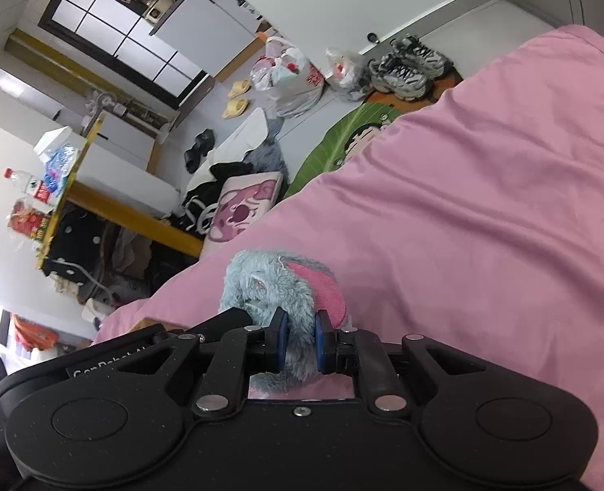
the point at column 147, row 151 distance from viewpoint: 234.9 cm.
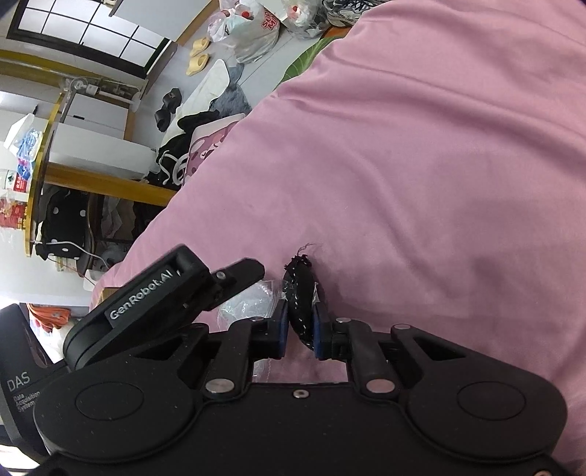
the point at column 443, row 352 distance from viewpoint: 7.2 cm.
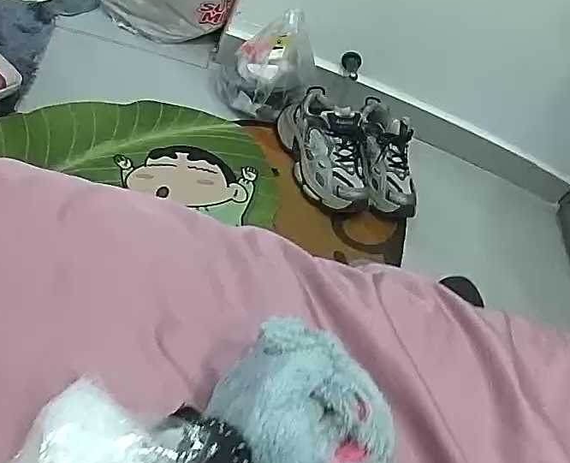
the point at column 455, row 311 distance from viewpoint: 40.4 cm.
